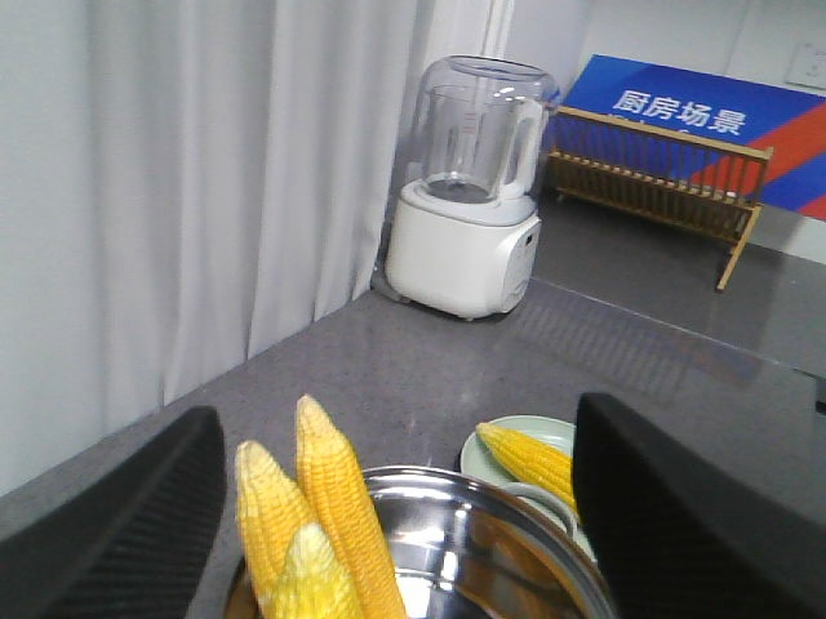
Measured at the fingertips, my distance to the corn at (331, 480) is 30.0 centimetres.
